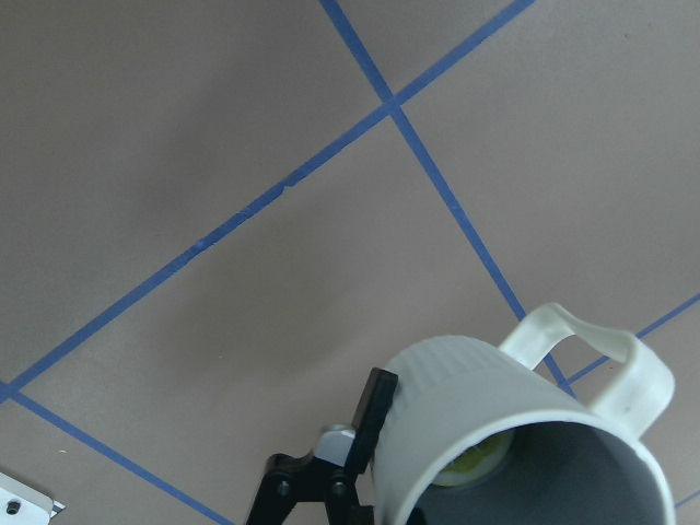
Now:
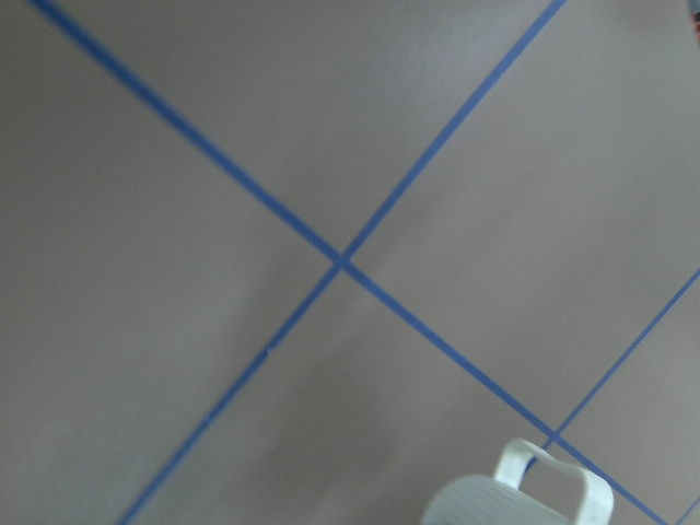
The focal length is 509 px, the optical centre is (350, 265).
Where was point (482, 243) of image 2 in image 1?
[555, 131]
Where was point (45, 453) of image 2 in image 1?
[12, 233]
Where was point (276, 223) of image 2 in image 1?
[330, 28]
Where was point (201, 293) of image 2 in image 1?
[225, 91]
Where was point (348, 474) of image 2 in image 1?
[338, 358]
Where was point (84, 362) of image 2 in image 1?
[75, 135]
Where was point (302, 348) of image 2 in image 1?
[323, 196]
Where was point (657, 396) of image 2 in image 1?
[683, 373]
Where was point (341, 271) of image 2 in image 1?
[390, 115]
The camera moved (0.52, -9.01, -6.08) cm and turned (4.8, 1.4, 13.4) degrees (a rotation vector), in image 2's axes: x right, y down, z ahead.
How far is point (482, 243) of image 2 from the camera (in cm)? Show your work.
In image 1: (555, 131)
Lens distortion: small
Corrected for the turn = (555, 131) rotated by (-4.8, -1.4, -13.4) degrees = (506, 136)
Shift in y = 136 - 243 = -107 px
Pixels from centre = 136 - 265 = -129 px
Depth = (focal length * move down - pixels from centre * move ahead) / shift = (509 * (-9.01) - (-129) * (-6.08)) / (-107) = (-4586.09 - 784.32) / (-107) = -5370.41 / (-107) = 50.2 cm
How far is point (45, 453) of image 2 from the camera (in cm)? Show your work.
In image 1: (12, 233)
Lens distortion: small
Corrected for the turn = (12, 233) rotated by (-4.8, -1.4, -13.4) degrees = (-1, 357)
Shift in y = 357 - 453 = -96 px
Pixels from centre = 357 - 265 = 92 px
Depth = (focal length * move down - pixels from centre * move ahead) / shift = (509 * (-9.01) - 92 * (-6.08)) / (-96) = (-4586.09 - (-559.36)) / (-96) = -4026.73 / (-96) = 41.9 cm
